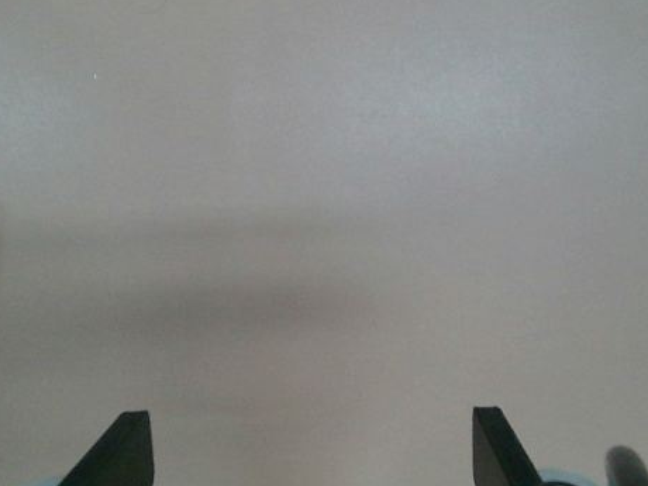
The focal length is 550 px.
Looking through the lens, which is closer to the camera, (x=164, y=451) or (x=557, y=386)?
(x=557, y=386)

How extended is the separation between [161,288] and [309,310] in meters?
0.178

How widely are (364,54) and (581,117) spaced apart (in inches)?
10.06

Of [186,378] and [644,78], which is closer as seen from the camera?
[644,78]

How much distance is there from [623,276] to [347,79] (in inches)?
15.56

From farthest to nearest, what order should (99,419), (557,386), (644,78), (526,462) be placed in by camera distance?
1. (99,419)
2. (557,386)
3. (644,78)
4. (526,462)

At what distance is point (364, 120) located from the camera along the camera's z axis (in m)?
0.612

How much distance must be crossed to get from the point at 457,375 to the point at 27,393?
1.732 ft

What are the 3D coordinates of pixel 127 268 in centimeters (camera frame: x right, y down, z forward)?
(-23.2, 2.9, 65.8)

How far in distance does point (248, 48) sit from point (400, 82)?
17.5cm

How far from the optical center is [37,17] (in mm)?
614

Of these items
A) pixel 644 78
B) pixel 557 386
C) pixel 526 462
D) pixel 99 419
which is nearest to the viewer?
pixel 526 462

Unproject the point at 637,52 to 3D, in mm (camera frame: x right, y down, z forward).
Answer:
(350, -212, 580)

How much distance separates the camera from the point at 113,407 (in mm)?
690

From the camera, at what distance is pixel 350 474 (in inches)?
27.05

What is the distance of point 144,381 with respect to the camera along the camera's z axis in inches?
26.84

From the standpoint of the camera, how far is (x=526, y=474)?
4.50 inches

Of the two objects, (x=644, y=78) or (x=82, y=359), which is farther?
(x=82, y=359)

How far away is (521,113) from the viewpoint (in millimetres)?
600

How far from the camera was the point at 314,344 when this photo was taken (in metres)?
0.660

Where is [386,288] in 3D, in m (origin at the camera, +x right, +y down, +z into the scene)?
(0.075, 0.053, 0.643)

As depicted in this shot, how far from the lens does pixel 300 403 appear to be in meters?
0.674

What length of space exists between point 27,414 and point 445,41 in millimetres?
675
